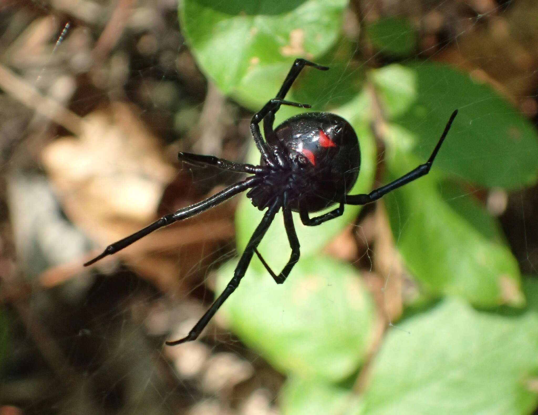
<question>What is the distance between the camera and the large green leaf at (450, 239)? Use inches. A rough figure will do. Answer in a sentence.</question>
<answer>Its depth is about 3 in.</answer>
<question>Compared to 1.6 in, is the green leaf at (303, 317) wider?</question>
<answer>No</answer>
